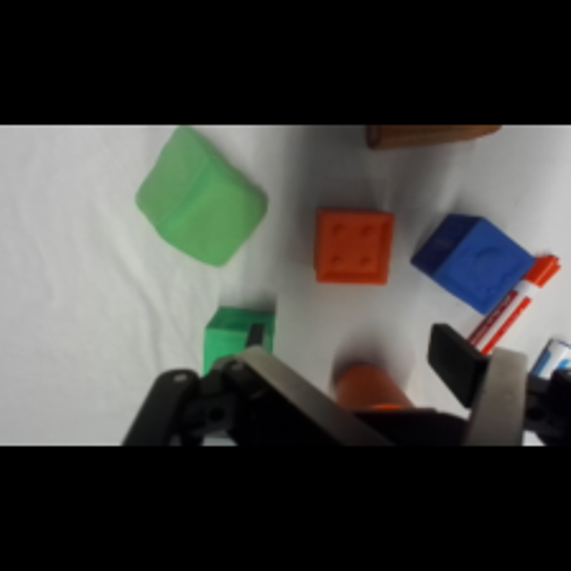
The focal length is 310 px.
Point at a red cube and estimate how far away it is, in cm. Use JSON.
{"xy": [353, 245], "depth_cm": 24.0}
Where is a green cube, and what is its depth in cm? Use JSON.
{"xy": [238, 337], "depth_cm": 25.9}
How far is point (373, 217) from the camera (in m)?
0.233
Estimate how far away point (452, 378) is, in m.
0.127
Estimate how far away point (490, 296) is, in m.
0.246
